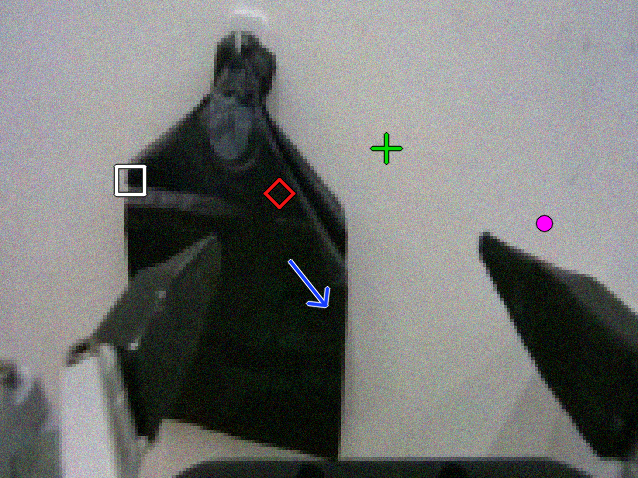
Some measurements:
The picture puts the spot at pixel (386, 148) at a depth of forty-three centimetres.
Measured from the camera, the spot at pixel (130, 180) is forty-four centimetres away.
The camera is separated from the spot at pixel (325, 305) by forty-four centimetres.
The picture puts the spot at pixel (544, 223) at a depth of forty-three centimetres.
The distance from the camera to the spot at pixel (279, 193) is forty-two centimetres.
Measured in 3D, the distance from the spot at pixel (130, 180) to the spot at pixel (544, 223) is fifty-six centimetres.
